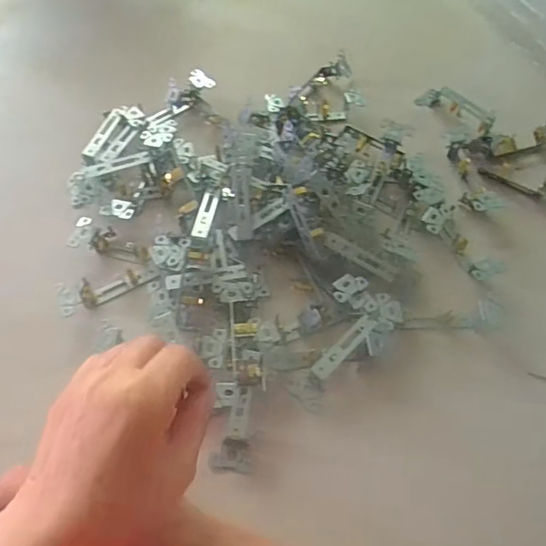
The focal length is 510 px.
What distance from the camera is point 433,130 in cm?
54.4

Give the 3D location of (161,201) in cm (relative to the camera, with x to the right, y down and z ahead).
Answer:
(-11.1, -7.1, 50.7)

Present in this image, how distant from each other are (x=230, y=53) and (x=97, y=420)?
0.507m

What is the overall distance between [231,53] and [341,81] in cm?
14.7

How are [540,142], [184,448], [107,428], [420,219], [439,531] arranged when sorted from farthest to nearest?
[540,142] > [420,219] > [439,531] > [184,448] > [107,428]

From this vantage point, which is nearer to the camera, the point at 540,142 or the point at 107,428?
the point at 107,428

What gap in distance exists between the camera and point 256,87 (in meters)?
0.609

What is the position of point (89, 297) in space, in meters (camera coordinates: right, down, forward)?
(-0.163, 0.022, 0.456)

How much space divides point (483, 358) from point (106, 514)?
12.94 inches

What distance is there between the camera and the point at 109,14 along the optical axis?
2.142ft

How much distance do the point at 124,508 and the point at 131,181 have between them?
33.8 centimetres

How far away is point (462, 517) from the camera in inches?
16.74

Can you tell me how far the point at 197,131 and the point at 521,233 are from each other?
342mm

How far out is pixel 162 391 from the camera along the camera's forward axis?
277mm

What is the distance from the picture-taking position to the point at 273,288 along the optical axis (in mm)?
462

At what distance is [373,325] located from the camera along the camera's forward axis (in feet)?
1.388

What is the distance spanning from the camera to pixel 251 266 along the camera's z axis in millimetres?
467

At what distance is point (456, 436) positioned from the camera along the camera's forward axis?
445mm

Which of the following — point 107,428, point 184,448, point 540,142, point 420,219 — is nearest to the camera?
point 107,428

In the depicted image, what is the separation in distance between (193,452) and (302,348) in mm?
155

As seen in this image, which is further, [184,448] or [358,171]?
[358,171]

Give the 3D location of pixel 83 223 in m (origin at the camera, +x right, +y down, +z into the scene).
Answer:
(-0.175, -0.046, 0.472)

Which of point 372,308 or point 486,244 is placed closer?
point 372,308
